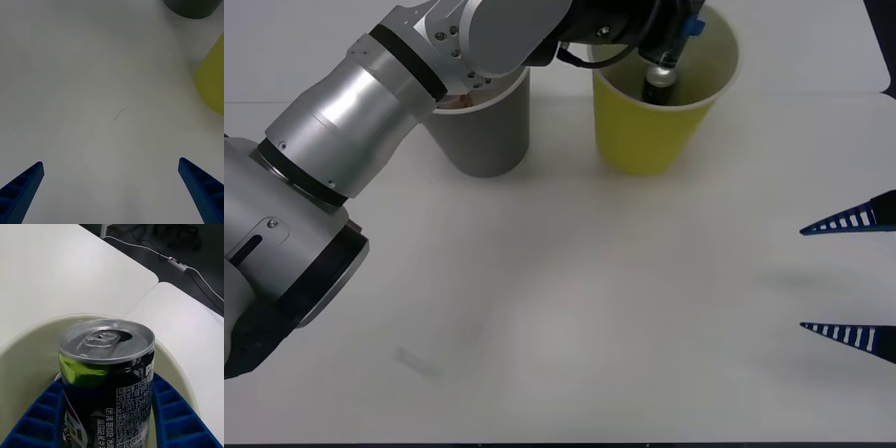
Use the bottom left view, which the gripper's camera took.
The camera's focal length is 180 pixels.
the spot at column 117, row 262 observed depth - 628 mm
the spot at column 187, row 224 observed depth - 2507 mm
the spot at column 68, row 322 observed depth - 214 mm
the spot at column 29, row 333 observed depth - 196 mm
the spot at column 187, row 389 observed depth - 194 mm
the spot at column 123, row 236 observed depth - 2135 mm
